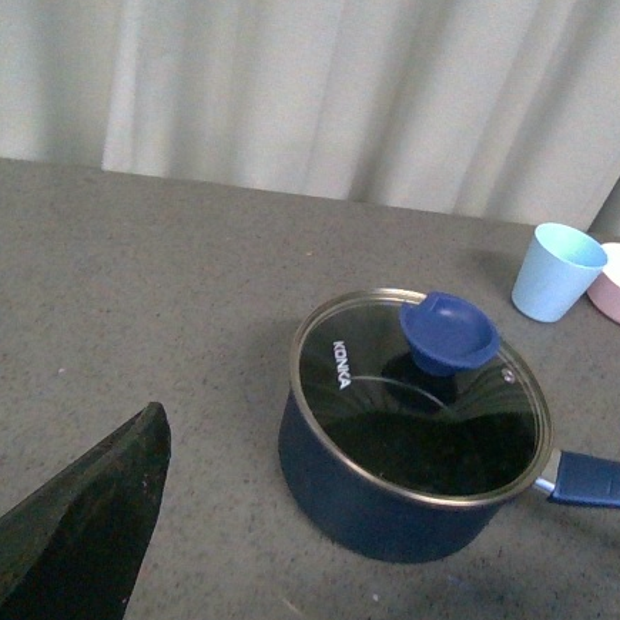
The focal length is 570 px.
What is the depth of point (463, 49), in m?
0.586
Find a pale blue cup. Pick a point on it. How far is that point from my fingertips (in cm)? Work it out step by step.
Where the fingertips would meet: pixel (389, 427), depth ≈ 10.2 cm
Pale blue cup: pixel (545, 270), depth ≈ 55.6 cm
Forward = object depth − fingertip depth = 55.6 − 10.2 = 45.4 cm
Right of the fingertips ≈ 19.3 cm
Down from the fingertips ≈ -5.8 cm
Distance = √(forward² + right² + down²) = √(45.4² + 19.3² + (-5.8)²) = 49.7 cm
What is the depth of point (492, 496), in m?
0.304
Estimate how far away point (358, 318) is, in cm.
38.9
